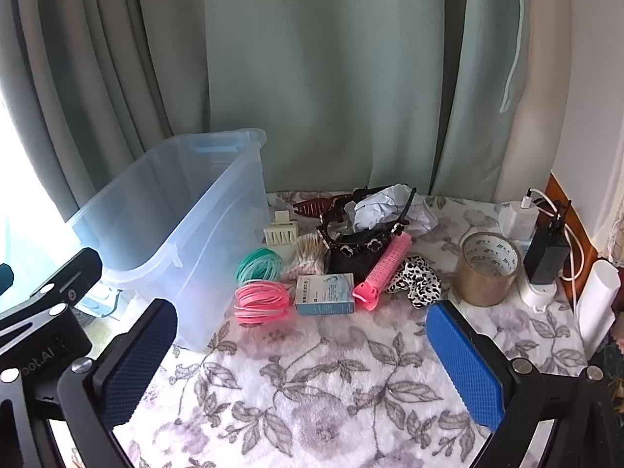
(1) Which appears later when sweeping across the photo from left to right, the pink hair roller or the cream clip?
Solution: The pink hair roller.
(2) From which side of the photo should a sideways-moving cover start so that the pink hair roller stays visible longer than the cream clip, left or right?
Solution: Left.
